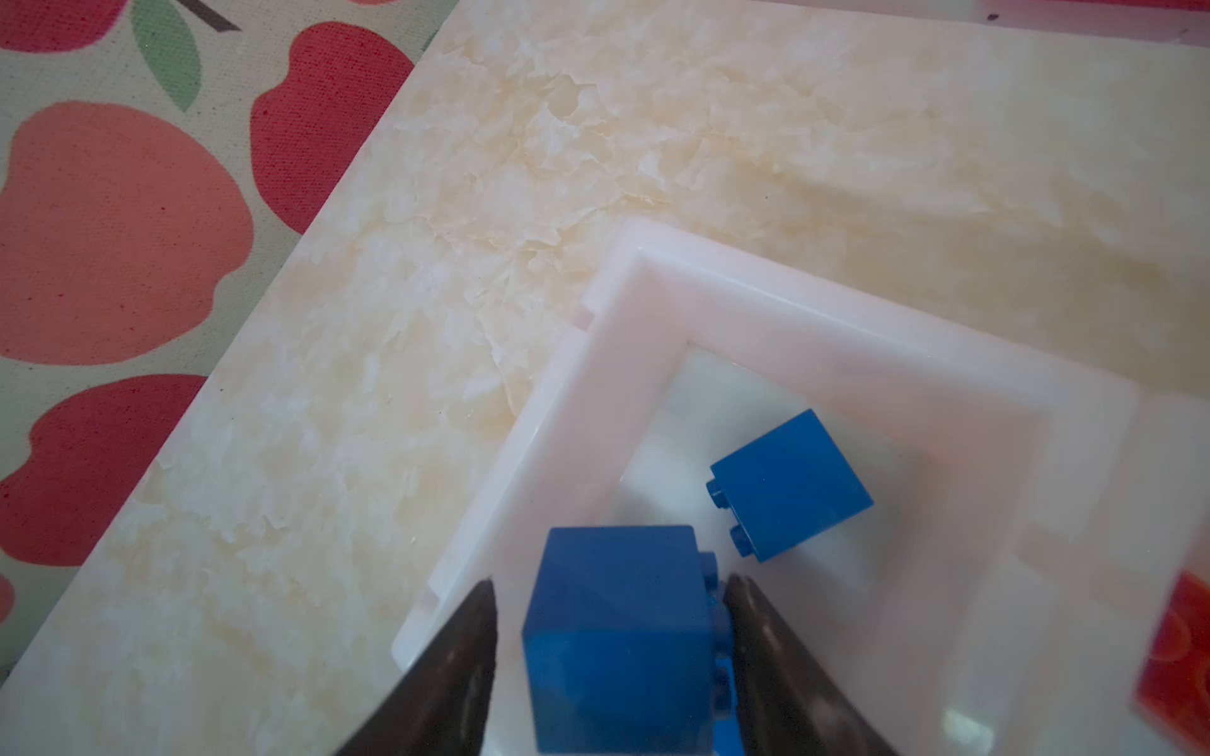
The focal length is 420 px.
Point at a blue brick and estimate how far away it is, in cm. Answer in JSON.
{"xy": [622, 647], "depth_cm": 7.6}
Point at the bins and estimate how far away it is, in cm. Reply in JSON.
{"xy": [654, 274], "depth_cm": 13.8}
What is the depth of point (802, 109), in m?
0.21
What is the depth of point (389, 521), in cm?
23.4
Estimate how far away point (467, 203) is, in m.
0.28
